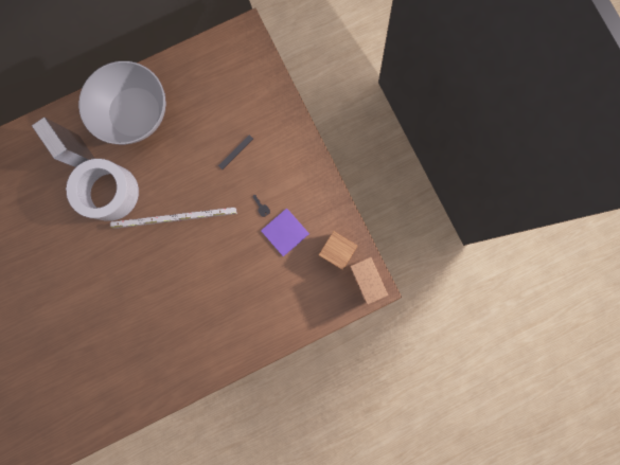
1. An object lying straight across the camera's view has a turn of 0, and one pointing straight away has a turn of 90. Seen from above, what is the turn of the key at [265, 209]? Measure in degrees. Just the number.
57
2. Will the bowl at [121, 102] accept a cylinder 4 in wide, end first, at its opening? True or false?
True.
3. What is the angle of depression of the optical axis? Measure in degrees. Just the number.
83
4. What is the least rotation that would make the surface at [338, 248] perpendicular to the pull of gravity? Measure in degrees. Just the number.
0
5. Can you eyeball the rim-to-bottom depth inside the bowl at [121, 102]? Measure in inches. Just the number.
2
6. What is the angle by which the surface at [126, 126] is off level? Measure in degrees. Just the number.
0
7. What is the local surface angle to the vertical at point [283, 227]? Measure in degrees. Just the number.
90
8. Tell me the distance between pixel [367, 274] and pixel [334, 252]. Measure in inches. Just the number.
3
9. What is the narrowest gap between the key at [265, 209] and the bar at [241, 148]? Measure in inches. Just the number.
3
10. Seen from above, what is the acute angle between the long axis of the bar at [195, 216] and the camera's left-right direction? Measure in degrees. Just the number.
6
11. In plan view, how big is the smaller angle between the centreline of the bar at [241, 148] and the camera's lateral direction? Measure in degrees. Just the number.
46
